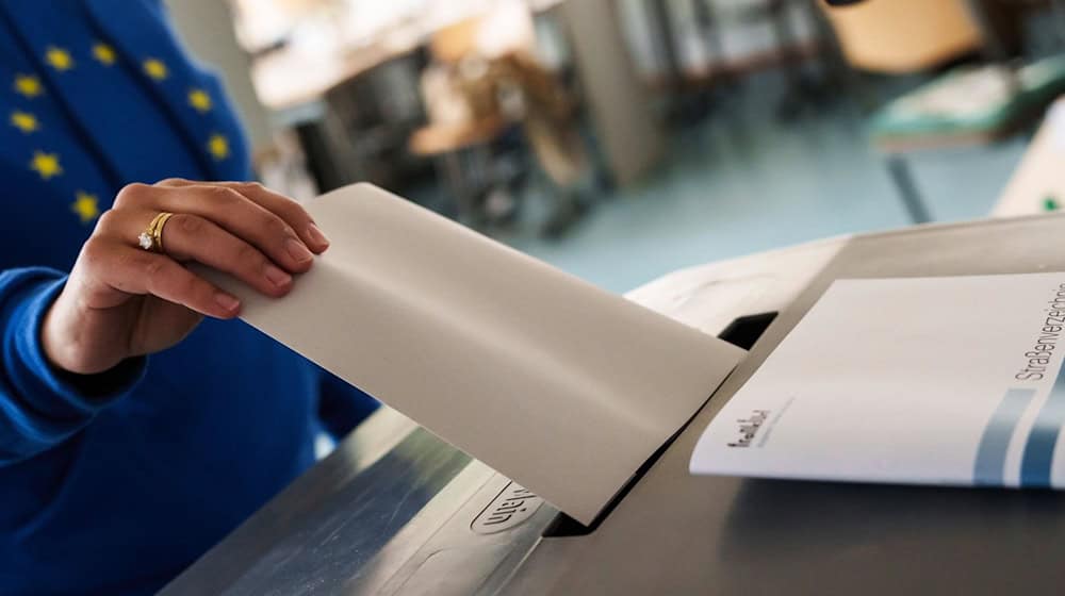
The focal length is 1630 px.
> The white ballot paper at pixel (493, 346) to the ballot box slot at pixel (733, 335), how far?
Approx. 14 cm.
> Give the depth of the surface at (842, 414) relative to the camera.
Approx. 66 cm.
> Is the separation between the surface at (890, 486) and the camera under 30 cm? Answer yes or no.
No.
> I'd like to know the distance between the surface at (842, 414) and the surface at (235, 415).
Approx. 45 cm.
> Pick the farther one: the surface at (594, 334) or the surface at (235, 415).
The surface at (235, 415).
